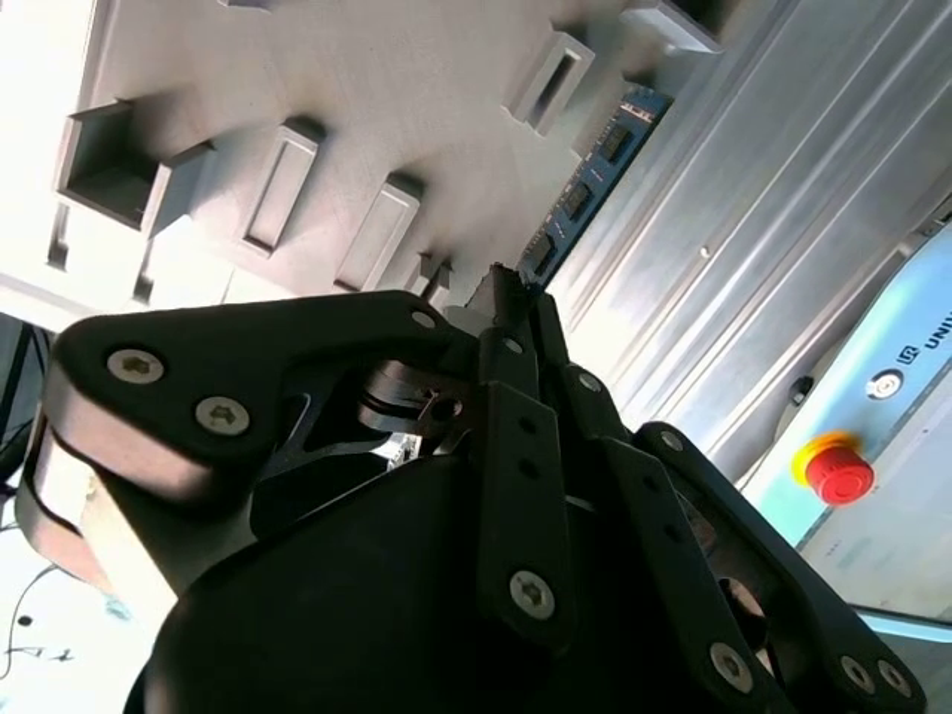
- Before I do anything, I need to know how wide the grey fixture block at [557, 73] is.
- 0.018 m
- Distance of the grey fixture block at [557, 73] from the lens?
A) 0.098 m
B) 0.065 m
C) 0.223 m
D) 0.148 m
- C
